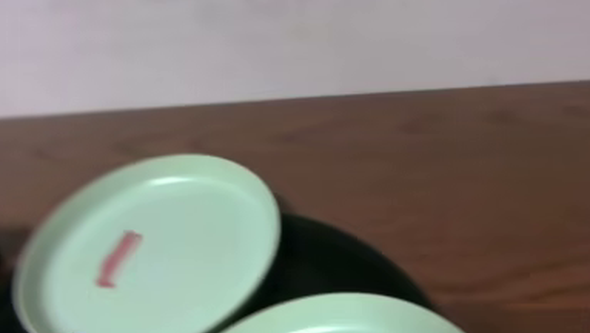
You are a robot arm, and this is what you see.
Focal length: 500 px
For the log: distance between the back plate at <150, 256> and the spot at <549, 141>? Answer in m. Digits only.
0.366
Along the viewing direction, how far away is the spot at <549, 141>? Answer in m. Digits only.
0.455
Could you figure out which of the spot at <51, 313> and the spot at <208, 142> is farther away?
spot at <208, 142>
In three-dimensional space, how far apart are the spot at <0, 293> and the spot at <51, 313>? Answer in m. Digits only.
0.061
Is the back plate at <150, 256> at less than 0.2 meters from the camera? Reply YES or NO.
NO
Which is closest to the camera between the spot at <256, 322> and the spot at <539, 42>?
spot at <256, 322>
